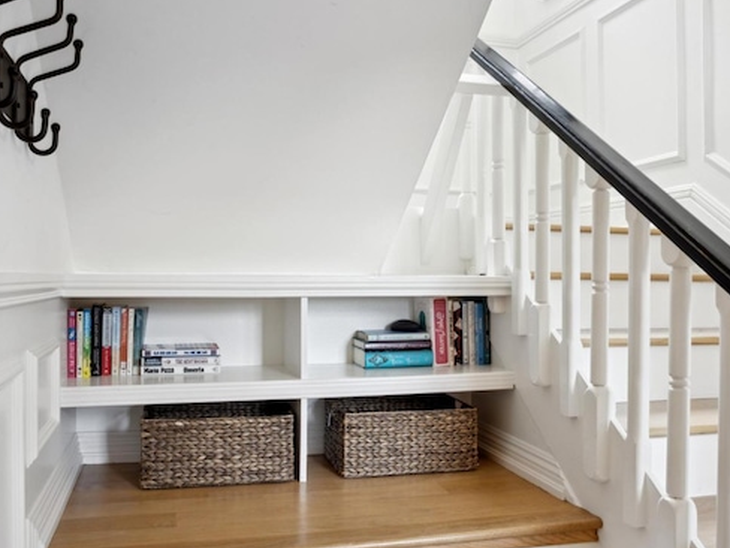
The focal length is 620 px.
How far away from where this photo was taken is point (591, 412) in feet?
4.69

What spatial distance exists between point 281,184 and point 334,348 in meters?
0.66

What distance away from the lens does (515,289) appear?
5.77 ft

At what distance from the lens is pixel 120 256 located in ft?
5.82

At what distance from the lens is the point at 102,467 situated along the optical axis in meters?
1.82

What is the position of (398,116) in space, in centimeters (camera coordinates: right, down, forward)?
(8, -39, 154)

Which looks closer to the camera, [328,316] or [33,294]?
[33,294]

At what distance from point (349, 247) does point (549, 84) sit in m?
1.48

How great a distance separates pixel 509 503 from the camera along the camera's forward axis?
154 cm

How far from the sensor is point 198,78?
1346 mm

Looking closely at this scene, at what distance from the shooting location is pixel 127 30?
122cm

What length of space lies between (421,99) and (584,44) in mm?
1414

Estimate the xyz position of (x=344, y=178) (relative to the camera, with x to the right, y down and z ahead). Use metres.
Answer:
(-0.06, -0.26, 1.69)

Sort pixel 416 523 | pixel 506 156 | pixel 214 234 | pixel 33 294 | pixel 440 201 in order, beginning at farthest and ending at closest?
1. pixel 506 156
2. pixel 440 201
3. pixel 214 234
4. pixel 416 523
5. pixel 33 294

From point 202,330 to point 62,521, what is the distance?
2.36 ft

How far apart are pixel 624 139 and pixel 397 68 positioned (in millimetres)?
1317

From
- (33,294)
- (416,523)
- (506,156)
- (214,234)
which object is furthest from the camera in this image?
(506,156)

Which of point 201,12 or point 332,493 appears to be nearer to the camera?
point 201,12

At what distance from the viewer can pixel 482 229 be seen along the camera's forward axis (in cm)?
199

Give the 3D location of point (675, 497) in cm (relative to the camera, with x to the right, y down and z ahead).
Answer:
(59, 43, 120)

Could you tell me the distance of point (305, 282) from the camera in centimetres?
169

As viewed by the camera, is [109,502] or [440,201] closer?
[109,502]

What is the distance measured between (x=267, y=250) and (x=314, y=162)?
1.24 feet
